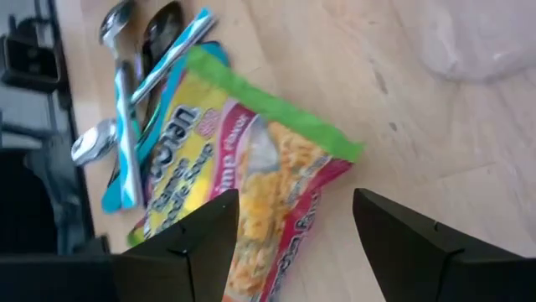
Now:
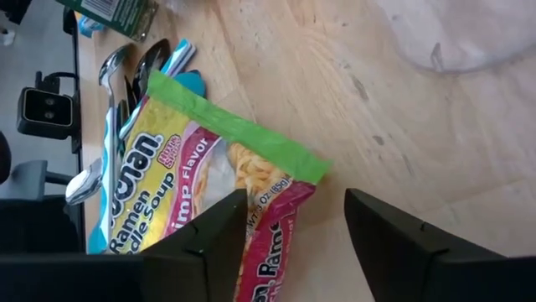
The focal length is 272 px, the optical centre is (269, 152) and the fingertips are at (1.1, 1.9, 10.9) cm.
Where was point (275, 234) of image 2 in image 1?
[314, 198]
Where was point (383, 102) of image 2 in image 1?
[399, 96]
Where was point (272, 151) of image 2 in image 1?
[310, 131]
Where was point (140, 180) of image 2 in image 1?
[178, 149]
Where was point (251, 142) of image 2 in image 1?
[289, 121]
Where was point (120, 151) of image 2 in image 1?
[130, 114]
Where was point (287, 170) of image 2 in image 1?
[326, 149]
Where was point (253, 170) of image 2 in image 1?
[296, 147]
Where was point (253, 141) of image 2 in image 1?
[290, 120]
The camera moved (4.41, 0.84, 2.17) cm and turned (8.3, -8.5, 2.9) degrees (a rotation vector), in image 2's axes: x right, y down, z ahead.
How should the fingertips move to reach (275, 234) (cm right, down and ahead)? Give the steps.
Same point in image 1: (314, 198)
Lens distortion: small
Corrected for the turn = (314, 198) rotated by (-8.3, 8.5, -2.9) degrees = (363, 239)
Shift in x = 363 − 275 = 88 px
Pixels from centre = 363 − 269 = 94 px
Depth = (focal length × move right − pixels from centre × move ahead) ÷ shift = (272 × 4.41 − 94 × 2.17) ÷ 88 = (1199.52 − 203.98) ÷ 88 = 995.54 ÷ 88 = 11.3 cm
Right of the camera = (x − centre x) × depth ÷ focal length = (275 − 269) × 11.3 ÷ 272 = 0.2 cm
Down from the camera = (y − centre y) × depth ÷ focal length = (234 − 152) × 11.3 ÷ 272 = 3.4 cm
Offset = (right, down, depth) − fingertips = (0.2, 3.4, 11.3) − (1.1, 1.9, 10.9) = (-0.9, 1.5, 0.4) cm
Between the fingers? maybe
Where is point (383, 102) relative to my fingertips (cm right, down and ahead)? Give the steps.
Same point in image 1: (399, 96)
Lens distortion: small
Corrected for the turn = (399, 96) rotated by (-8.3, 8.5, -2.9) degrees = (447, 125)
Shift in x = 447 − 383 = 64 px
Pixels from centre = 447 − 269 = 178 px
Depth = (focal length × move right − pixels from centre × move ahead) ÷ shift = (272 × 4.41 − 178 × 2.17) ÷ 64 = (1199.52 − 386.26) ÷ 64 = 813.26 ÷ 64 = 12.7 cm
Right of the camera = (x − centre x) × depth ÷ focal length = (383 − 269) × 12.7 ÷ 272 = 5.3 cm
Down from the camera = (y − centre y) × depth ÷ focal length = (102 − 152) × 12.7 ÷ 272 = -2.3 cm
Offset = (right, down, depth) − fingertips = (5.3, -2.3, 12.7) − (1.1, 1.9, 10.9) = (4.2, -4.2, 1.8) cm
Between the fingers? no
